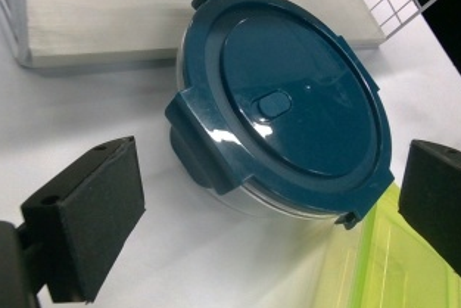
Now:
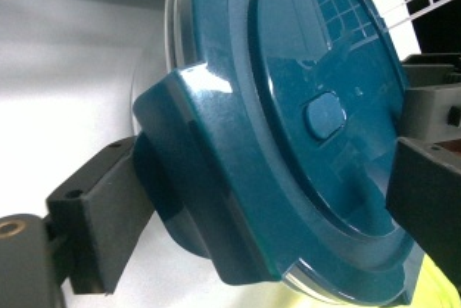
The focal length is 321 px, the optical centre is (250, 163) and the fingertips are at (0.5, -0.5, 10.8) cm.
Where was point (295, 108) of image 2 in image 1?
[250, 102]
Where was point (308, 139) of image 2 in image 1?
[260, 117]
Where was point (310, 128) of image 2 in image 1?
[262, 112]
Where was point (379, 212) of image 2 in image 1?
[330, 163]
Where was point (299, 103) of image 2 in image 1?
[253, 99]
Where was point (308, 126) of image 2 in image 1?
[261, 110]
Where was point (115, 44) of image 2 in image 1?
[163, 90]
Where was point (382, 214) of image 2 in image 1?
[332, 163]
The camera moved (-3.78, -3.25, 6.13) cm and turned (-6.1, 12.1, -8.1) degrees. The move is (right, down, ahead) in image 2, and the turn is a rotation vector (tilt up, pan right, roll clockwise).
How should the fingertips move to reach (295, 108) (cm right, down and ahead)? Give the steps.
In image 1: (250, 102)
Lens distortion: small
With the camera's turn undone = (250, 102) rotated by (6.1, -12.1, 8.1) degrees = (192, 60)
Parallax in x = 192 - 295 = -103 px
Pixels from centre = 192 - 250 = -58 px
Depth = (focal length · move right - pixels from centre · move ahead) / parallax = (321 · (-3.78) - (-58) · 6.13) / (-103) = (-1213.38 - (-355.54)) / (-103) = -857.84 / (-103) = 8.3 cm
Right of the camera = (x - centre x) · depth / focal length = (295 - 250) · 8.3 / 321 = 1.2 cm
Down from the camera = (y - centre y) · depth / focal length = (108 - 163) · 8.3 / 321 = -1.4 cm
From the fingertips = (right, down, depth) - fingertips = (1.2, -1.4, 8.3) - (0.5, -0.5, 10.8) = (0.7, -0.9, -2.5) cm
Would the fingertips close on that exact spot? maybe
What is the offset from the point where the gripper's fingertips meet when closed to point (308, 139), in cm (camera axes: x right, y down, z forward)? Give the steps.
In image 1: (260, 117)
Lens distortion: small
With the camera's turn undone = (260, 117) rotated by (6.1, -12.1, 8.1) degrees = (200, 78)
Parallax in x = 200 - 308 = -108 px
Pixels from centre = 200 - 250 = -50 px
Depth = (focal length · move right - pixels from centre · move ahead) / parallax = (321 · (-3.78) - (-50) · 6.13) / (-108) = (-1213.38 - (-306.5)) / (-108) = -906.88 / (-108) = 8.4 cm
Right of the camera = (x - centre x) · depth / focal length = (308 - 250) · 8.4 / 321 = 1.5 cm
Down from the camera = (y - centre y) · depth / focal length = (139 - 163) · 8.4 / 321 = -0.6 cm
From the fingertips = (right, down, depth) - fingertips = (1.5, -0.6, 8.4) - (0.5, -0.5, 10.8) = (1.0, -0.1, -2.4) cm
Would the fingertips close on that exact spot? yes
